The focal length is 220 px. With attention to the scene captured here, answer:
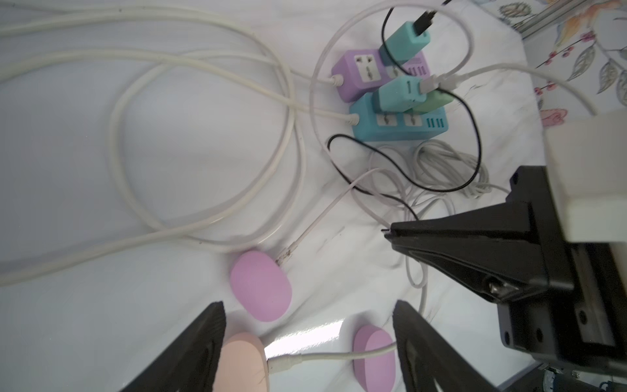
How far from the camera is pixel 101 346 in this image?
0.16 m

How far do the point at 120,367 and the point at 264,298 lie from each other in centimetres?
10.7

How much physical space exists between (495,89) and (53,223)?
722 mm

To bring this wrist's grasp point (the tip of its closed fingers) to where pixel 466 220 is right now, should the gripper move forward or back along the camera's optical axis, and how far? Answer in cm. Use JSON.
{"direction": "forward", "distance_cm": 4.1}

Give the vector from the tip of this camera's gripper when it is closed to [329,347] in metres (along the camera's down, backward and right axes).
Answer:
(0.102, -0.134, 0.020)

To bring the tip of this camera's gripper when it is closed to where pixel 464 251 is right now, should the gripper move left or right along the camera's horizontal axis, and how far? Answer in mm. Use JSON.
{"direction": "right", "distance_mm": 89}

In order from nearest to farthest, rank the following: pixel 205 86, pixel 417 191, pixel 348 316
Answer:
pixel 205 86, pixel 348 316, pixel 417 191

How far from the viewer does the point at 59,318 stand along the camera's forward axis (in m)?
0.15

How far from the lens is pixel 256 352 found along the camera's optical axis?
0.601ft

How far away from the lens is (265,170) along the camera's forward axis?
22.9 cm

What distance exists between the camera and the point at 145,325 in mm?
169

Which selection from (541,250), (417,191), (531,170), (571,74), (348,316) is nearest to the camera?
(541,250)

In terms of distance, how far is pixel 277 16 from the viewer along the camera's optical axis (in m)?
0.27

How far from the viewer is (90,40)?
18.2 centimetres

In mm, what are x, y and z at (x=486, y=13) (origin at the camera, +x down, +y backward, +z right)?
(-407, -538, 431)

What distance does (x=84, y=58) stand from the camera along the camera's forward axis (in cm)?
17.9

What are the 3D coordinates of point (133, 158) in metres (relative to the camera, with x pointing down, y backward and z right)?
(-0.025, -0.183, -0.148)

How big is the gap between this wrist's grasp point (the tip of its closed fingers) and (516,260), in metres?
0.11

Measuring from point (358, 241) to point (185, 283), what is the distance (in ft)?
0.60

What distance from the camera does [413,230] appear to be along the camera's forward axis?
0.15m

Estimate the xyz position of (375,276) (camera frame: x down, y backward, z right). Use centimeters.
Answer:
(9.7, -26.7, 7.9)

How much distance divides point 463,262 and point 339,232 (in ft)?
0.46

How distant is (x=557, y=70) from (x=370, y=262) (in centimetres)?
78.8

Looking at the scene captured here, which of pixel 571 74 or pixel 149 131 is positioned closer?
pixel 149 131

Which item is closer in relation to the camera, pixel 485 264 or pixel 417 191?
pixel 485 264

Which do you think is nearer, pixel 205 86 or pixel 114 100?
pixel 114 100

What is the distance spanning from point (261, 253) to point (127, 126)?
0.15 metres
